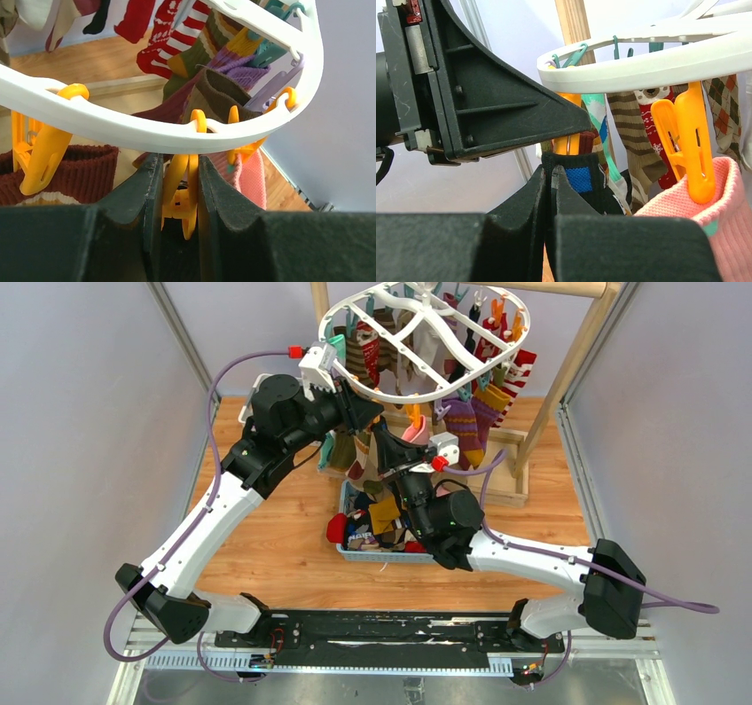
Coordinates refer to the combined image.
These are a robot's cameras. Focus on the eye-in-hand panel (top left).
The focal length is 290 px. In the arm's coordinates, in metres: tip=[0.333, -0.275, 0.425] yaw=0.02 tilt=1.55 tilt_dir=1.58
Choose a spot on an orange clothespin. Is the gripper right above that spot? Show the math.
Orange clothespin: pixel (181, 195)
Spot straight below the gripper: (181, 160)
Error right in the image ≈ 0.002 m
Error up in the image ≈ -0.019 m
Image right, in the arm's axes = (cos(yaw), sin(yaw)) = (cos(0.02), sin(0.02)) = (1.000, 0.020)
Image up, in the arm's axes = (-sin(yaw), cos(yaw)) = (-0.020, 1.000)
Move = error right × image right + error up × image up = 0.002 × (1.000, 0.020) + (-0.019) × (-0.020, 1.000) = (0.002, -0.019) m
Target = tip + move = (0.333, -0.275) + (0.002, -0.019) = (0.335, -0.294) m
Length of the move = √(0.002² + (-0.019)²) = 0.019 m
Lined up (within 0.02 m)? 0.019 < 0.02, so yes
